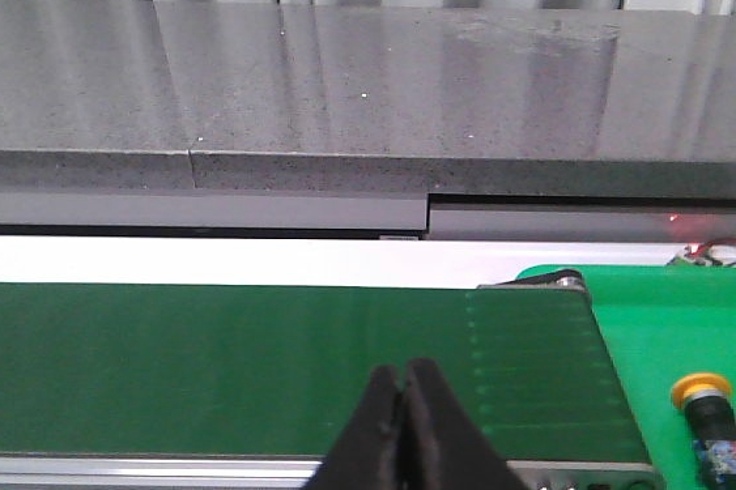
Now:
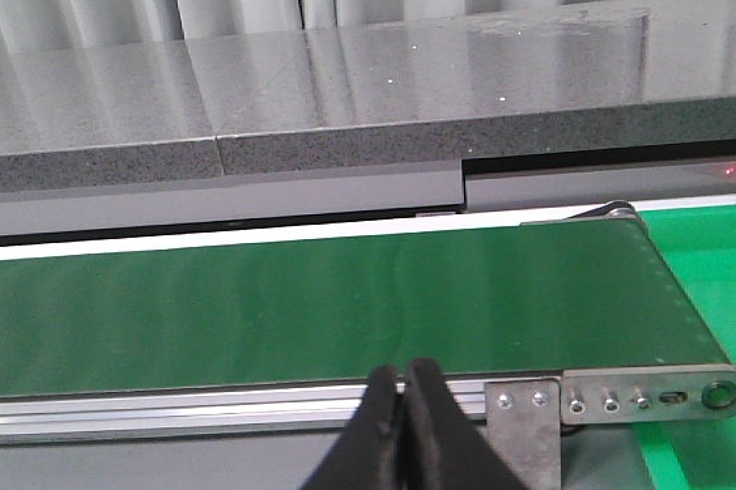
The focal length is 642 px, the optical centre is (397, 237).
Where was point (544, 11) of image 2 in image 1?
[520, 15]
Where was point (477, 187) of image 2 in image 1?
[440, 216]
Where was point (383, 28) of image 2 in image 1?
[360, 14]
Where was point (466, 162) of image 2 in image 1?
[431, 196]
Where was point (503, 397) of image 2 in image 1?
hidden
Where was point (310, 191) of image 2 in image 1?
[280, 208]
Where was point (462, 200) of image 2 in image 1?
[424, 227]
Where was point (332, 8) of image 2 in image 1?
out of view
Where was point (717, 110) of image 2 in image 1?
[667, 172]
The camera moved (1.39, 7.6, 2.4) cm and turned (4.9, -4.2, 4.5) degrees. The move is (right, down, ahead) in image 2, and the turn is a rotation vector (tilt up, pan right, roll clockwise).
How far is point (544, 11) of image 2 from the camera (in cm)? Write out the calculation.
In image 1: (520, 15)
Lens distortion: small
Corrected for the turn = (520, 15) rotated by (-4.9, 4.2, -4.5) degrees = (550, 61)
Shift in y = 61 - 11 = 50 px
Pixels from centre = 61 - 237 = -176 px
Depth = (focal length * move down - pixels from centre * move ahead) / shift = (642 * 7.6 - (-176) * 2.4) / 50 = (4879.2 - (-422.4)) / 50 = 5301.6 / 50 = 106.0 cm
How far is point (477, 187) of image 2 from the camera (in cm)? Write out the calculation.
In image 1: (440, 216)
Lens distortion: small
Corrected for the turn = (440, 216) rotated by (-4.9, 4.2, -4.5) degrees = (488, 266)
Shift in y = 266 - 187 = 79 px
Pixels from centre = 266 - 237 = 29 px
Depth = (focal length * move down - pixels from centre * move ahead) / shift = (642 * 7.6 - 29 * 2.4) / 79 = (4879.2 - 69.6) / 79 = 4809.6 / 79 = 60.9 cm
